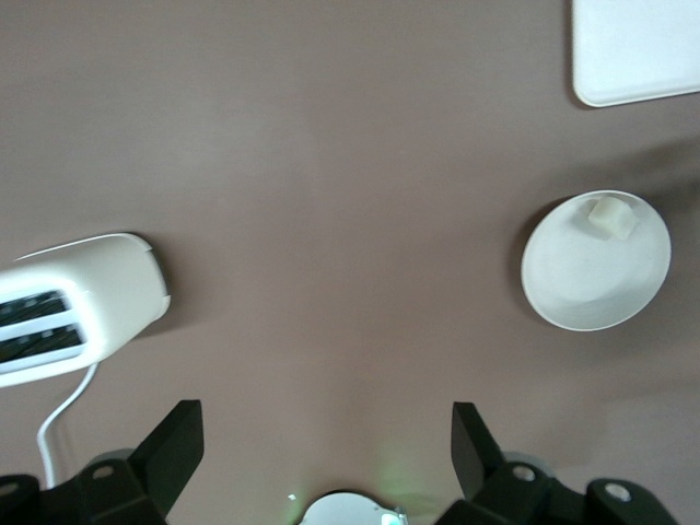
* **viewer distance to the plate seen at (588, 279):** 59.9 cm
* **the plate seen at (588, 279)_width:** 20.0 cm
